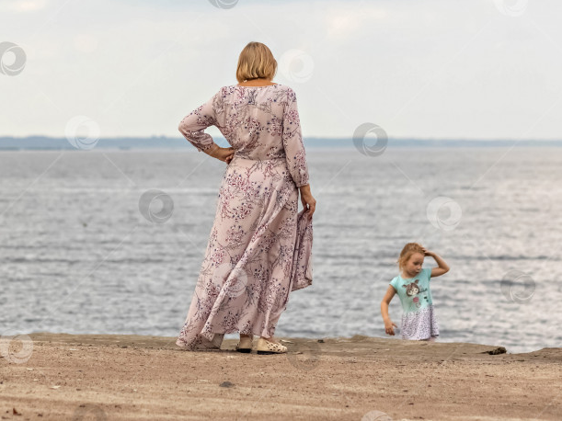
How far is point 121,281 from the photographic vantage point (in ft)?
186

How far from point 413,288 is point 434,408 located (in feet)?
23.8

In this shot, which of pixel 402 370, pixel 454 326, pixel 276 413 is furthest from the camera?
pixel 454 326

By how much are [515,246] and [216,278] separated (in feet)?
207

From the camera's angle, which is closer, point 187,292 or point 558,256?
point 187,292

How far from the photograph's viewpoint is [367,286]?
54079 millimetres

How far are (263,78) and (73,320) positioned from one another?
92.9 feet

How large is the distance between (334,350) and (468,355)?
3.83 feet

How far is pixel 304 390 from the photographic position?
12.3 metres

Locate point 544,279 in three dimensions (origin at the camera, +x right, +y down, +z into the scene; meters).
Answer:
(7.79, 2.06, 56.48)

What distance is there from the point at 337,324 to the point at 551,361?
25323 mm

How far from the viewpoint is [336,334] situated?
38327 mm

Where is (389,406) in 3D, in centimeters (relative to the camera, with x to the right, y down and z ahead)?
(65, 118, 1143)

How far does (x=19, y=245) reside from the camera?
7969 cm

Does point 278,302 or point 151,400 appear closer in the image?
point 151,400

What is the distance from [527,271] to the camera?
202 feet

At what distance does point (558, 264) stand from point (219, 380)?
5367 cm

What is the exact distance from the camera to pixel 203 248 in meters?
77.2

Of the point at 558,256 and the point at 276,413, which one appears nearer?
the point at 276,413

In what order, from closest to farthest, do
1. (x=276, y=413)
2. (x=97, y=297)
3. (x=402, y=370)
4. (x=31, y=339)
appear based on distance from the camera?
(x=276, y=413) → (x=402, y=370) → (x=31, y=339) → (x=97, y=297)

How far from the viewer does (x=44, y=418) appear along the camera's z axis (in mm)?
10548

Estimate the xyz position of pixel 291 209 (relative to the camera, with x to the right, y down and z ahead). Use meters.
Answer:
(0.08, -0.01, 14.97)

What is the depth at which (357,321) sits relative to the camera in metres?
42.1
